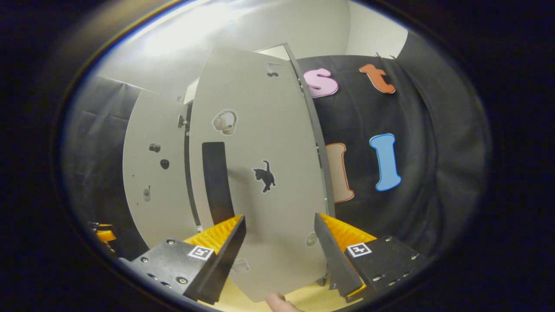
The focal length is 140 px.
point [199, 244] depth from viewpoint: 0.078 m.
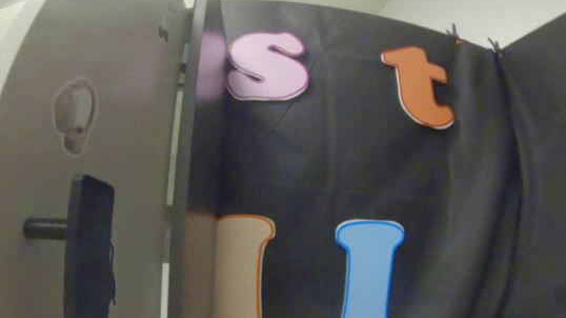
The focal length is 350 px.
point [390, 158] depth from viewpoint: 0.748 m.
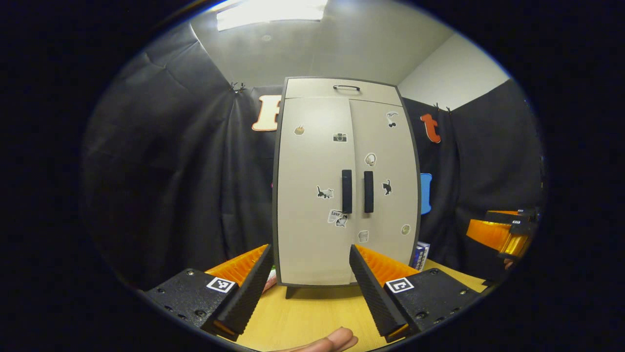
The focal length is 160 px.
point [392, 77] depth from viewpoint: 1.580 m.
